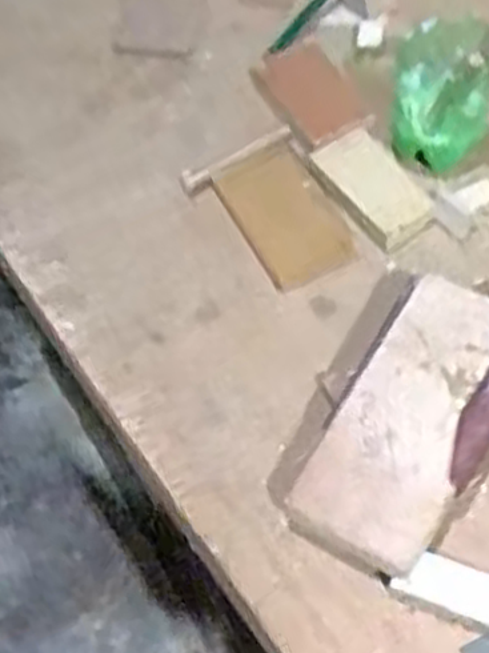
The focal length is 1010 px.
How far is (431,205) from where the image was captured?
1.965 ft

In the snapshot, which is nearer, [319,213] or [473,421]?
[473,421]

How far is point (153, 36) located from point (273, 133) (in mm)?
124

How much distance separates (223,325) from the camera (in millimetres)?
578

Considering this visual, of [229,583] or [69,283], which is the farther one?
[69,283]

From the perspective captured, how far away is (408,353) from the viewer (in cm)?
51.2

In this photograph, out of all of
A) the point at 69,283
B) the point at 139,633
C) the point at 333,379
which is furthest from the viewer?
the point at 139,633

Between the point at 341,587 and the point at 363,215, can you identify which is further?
the point at 363,215

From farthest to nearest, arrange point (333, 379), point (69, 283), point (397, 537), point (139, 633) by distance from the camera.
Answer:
point (139, 633), point (69, 283), point (333, 379), point (397, 537)

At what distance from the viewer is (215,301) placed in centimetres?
58.2

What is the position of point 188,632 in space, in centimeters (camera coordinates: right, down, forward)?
(-7.4, 39.9, 129.0)

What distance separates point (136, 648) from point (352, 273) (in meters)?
0.85

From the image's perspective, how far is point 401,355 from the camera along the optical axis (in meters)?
0.51

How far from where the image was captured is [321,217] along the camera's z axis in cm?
60.8

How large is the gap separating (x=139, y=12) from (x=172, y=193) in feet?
0.48

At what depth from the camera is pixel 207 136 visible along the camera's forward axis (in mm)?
638

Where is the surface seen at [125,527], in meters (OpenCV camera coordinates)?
(-0.165, 0.278, 1.387)

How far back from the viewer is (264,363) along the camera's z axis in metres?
0.57

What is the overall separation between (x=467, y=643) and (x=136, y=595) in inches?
36.28

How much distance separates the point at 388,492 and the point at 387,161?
215 mm

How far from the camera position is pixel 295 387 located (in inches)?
21.74

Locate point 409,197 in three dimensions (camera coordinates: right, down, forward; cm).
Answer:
(9.7, -7.4, 60.0)

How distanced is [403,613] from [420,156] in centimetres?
27.8
